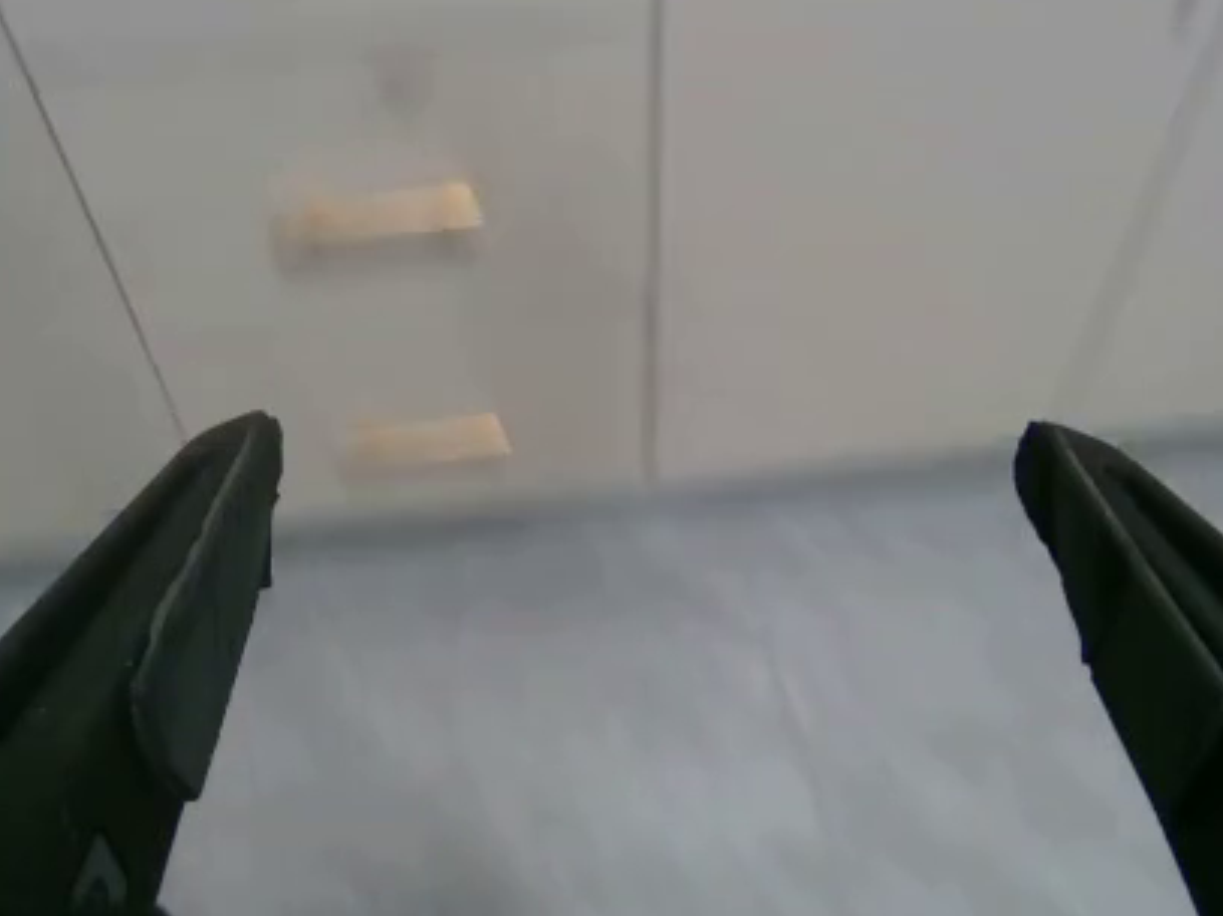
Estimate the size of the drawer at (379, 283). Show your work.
True size: about 39.4 cm
Endpoints: (135, 303), (642, 263)
Apparent size = sqrt((642 - 135)^2 + (303 - 263)^2) = 509 px
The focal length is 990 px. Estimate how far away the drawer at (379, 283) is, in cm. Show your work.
Depth = focal length * true size / apparent size = 990 * 39.4 / 509 = 76.6 cm
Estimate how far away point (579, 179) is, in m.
0.722
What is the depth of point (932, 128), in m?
0.730
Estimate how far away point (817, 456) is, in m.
0.983
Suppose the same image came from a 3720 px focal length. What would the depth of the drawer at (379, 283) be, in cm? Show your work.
Depth = focal length * true size / apparent size = 3720 * 39.4 / 509 = 288.0 cm
